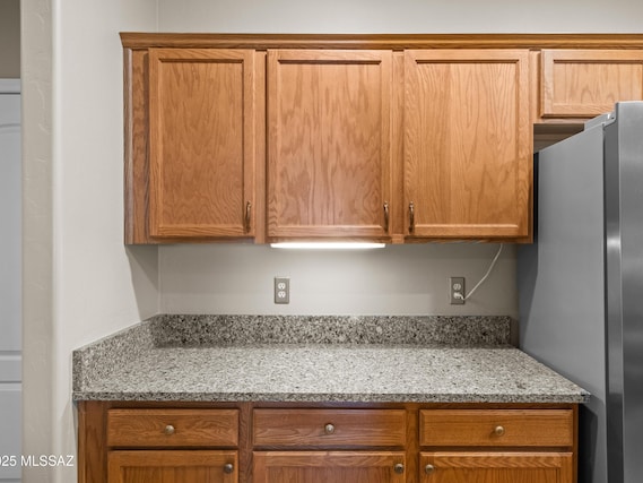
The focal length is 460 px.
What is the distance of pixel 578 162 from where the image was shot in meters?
1.50

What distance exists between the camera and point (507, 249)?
2.11 metres

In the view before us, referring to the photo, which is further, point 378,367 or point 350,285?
point 350,285

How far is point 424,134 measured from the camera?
70.1 inches

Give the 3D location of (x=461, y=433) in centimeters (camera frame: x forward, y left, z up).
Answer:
(144, -44, -60)

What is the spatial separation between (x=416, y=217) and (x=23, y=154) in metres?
1.31

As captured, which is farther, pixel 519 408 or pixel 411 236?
pixel 411 236

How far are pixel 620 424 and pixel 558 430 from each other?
0.19 meters

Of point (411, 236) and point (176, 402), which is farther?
point (411, 236)

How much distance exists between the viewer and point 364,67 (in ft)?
5.87

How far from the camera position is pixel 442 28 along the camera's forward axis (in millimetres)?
2106

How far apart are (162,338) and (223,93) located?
3.65ft

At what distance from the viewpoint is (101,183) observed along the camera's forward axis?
5.36ft

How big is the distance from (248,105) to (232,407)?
3.58 feet

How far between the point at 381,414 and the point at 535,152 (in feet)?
4.38

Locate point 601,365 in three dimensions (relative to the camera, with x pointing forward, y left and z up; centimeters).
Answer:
(135, -83, -37)

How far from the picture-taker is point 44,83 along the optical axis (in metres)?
1.37

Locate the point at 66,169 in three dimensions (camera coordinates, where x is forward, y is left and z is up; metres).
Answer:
(1.41, 0.76, 0.22)

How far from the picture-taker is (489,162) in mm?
1765

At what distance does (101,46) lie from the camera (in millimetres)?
1644

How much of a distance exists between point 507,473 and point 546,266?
753 millimetres

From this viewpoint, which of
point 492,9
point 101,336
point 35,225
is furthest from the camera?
point 492,9

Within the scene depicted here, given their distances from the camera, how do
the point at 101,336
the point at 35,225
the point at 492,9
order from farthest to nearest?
the point at 492,9, the point at 101,336, the point at 35,225
